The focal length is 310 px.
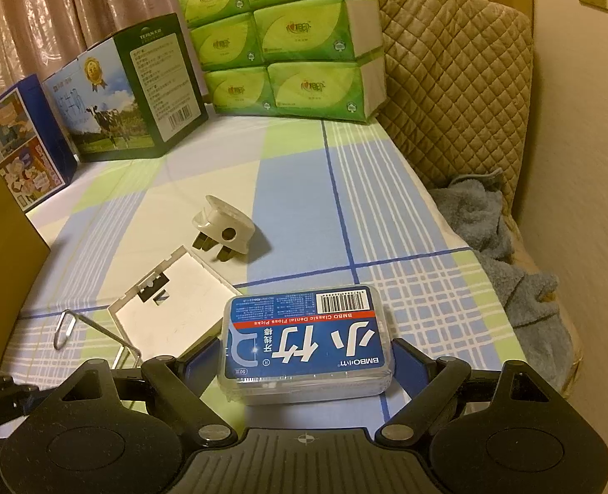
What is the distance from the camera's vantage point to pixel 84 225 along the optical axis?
1.064 feet

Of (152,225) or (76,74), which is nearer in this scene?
(152,225)

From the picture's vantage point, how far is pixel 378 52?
0.34m

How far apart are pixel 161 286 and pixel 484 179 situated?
622 millimetres

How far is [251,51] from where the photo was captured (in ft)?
1.17

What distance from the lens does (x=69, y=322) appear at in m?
0.22

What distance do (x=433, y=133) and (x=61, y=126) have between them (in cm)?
72.6

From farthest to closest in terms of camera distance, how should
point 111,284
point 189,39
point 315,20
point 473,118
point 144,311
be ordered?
point 473,118, point 189,39, point 315,20, point 111,284, point 144,311

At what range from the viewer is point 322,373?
4.60 inches

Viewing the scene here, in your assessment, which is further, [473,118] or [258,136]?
[473,118]

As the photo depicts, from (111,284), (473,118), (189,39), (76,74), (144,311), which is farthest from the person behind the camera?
(473,118)

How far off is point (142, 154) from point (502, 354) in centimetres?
49.2

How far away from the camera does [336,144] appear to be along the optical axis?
340mm

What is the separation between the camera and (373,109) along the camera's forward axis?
0.37 metres

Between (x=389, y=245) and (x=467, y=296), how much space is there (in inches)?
2.69

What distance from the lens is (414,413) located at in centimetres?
6.1

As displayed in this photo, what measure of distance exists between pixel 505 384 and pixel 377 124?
0.36m

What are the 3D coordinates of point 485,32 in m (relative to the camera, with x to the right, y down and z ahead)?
(0.333, -0.406, 0.404)

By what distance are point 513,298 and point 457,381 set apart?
48.4 cm

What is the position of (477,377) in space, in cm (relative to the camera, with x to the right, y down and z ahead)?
(5.3, 3.9, 7.8)

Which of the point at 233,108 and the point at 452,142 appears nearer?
the point at 233,108

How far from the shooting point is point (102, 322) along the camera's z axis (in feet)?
0.70

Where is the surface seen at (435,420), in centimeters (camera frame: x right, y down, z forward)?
(3.0, 3.9, 5.9)
